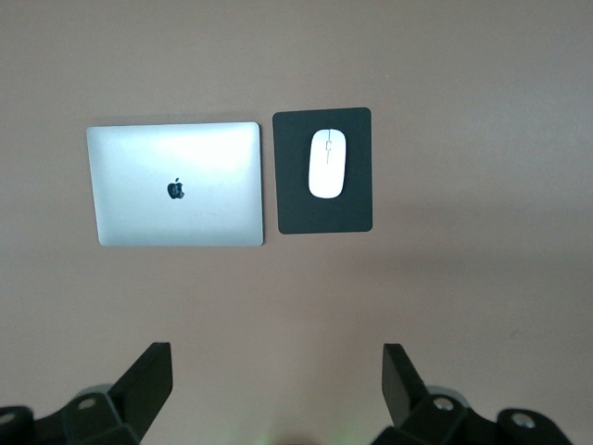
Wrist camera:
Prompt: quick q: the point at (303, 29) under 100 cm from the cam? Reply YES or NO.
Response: YES

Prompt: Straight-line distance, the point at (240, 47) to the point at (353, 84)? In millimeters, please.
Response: Close to 196 mm.

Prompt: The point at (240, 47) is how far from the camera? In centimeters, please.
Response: That's 58.7 cm.

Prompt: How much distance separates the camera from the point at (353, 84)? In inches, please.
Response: I'd say 23.1 in.

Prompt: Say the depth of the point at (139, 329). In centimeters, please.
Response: About 68.9 cm.

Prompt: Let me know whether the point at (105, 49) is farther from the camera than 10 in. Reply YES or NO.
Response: YES

